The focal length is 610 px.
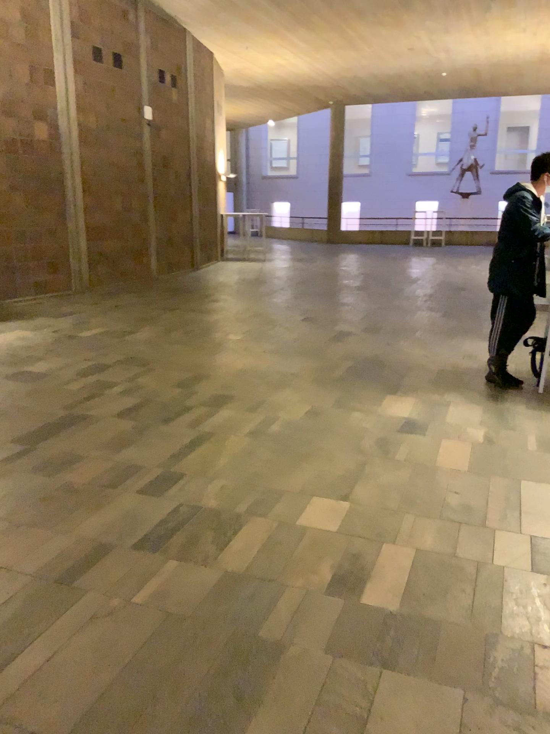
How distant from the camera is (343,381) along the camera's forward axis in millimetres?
4836

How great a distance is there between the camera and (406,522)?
2.84m

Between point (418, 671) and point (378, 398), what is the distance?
266cm

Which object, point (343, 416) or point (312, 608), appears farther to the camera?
point (343, 416)

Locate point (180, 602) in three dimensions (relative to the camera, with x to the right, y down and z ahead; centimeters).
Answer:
(-35, 90, 227)

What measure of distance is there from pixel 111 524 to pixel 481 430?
242 centimetres

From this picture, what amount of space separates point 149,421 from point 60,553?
5.11 ft

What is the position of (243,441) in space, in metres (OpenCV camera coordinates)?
(-0.19, 0.51, 3.78)

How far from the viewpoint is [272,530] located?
278 cm

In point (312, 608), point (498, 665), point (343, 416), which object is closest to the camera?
point (498, 665)

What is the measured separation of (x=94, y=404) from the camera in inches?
171

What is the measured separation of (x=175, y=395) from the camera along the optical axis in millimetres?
4543

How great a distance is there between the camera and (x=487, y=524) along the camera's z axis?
281cm

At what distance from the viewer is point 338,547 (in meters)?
2.63

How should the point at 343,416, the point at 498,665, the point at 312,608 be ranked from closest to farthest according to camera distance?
the point at 498,665 → the point at 312,608 → the point at 343,416

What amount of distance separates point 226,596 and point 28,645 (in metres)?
0.70

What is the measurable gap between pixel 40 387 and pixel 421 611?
135 inches

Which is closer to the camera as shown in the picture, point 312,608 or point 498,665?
point 498,665

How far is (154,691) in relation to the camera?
1852 mm

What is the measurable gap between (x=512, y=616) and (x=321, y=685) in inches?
30.8

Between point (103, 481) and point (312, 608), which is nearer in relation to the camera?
point (312, 608)

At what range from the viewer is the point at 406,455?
140 inches

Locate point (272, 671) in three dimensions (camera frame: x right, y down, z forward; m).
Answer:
(-0.01, 0.99, 1.94)
